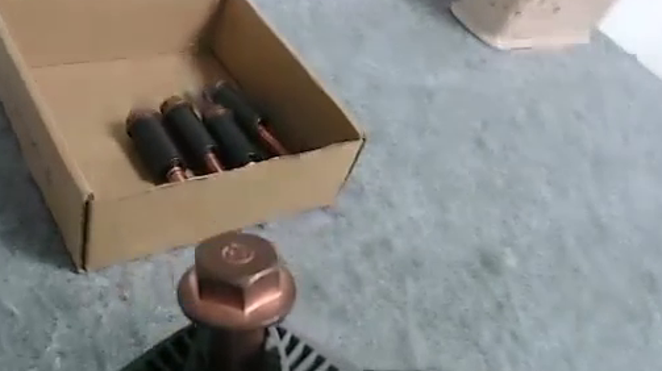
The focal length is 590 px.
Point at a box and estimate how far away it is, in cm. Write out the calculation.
Position in the image: (219, 211)
Edges: (19, 139), (299, 57)
Span in the image = √((299 − 19)² + (139 − 57)²) = 292 px
Real span ≈ 15.6 cm
Distance from the camera = focal length × real span ÷ span in the image = 590 × 15.6 ÷ 292 = 31.5 cm
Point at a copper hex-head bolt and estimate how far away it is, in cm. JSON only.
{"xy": [234, 280], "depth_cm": 10.0}
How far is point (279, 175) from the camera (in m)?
0.291
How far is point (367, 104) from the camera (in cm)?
42.2
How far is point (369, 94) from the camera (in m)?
0.432
